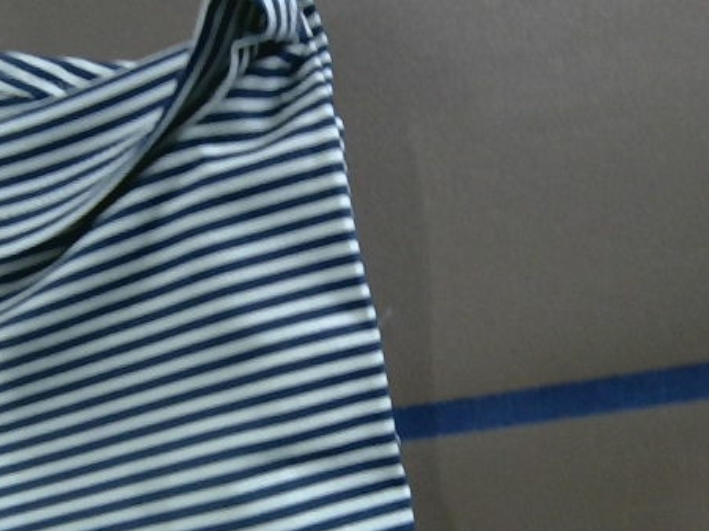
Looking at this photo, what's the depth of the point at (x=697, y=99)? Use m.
That's 0.201 metres.
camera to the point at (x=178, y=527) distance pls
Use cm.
20.2 centimetres from the camera.
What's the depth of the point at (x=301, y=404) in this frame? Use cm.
Close to 20.1 centimetres.
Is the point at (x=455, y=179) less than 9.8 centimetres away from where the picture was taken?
no
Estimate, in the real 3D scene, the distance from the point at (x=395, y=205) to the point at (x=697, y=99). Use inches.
approx 3.4 inches
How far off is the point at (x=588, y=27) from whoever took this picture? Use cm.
Approximately 20.7 centimetres.
